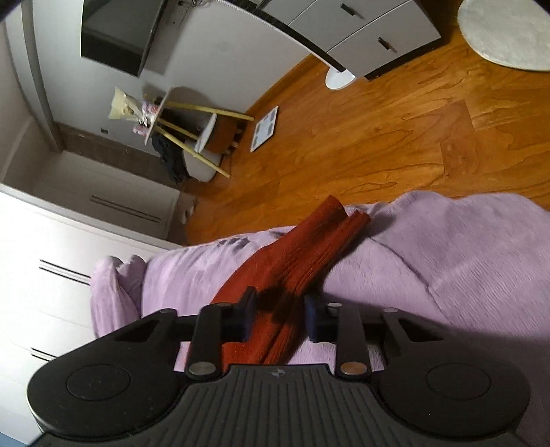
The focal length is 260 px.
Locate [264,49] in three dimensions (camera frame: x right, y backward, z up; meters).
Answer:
(-0.084, -1.206, 1.067)

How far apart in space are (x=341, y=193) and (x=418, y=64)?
0.568m

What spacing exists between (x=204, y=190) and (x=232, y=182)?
0.731 meters

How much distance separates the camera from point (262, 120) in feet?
5.248

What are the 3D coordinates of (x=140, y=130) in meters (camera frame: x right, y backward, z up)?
(-0.981, -1.522, 0.734)

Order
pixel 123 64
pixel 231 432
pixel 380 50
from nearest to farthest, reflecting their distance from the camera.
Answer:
pixel 231 432, pixel 380 50, pixel 123 64

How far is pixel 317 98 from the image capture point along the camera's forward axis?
3.723ft

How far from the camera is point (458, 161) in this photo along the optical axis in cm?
52.3

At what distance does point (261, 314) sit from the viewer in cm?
13.0

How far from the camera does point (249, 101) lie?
5.504 ft

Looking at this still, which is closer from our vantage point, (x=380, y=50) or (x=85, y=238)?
(x=380, y=50)

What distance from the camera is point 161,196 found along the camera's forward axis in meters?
3.432

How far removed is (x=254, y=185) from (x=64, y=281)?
5.679 ft

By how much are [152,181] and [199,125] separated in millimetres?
1825

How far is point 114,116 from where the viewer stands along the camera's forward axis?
149.4 centimetres

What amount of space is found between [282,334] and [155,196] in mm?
3763

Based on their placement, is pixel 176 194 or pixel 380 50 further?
pixel 176 194

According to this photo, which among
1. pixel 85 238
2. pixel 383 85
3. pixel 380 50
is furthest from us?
pixel 85 238

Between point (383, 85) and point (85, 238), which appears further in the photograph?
point (85, 238)

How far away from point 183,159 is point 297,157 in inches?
49.76

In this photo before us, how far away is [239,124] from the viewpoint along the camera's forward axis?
193.0cm

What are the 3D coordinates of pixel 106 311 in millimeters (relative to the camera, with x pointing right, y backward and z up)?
(-582, -694, -261)

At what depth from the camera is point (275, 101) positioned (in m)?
1.546
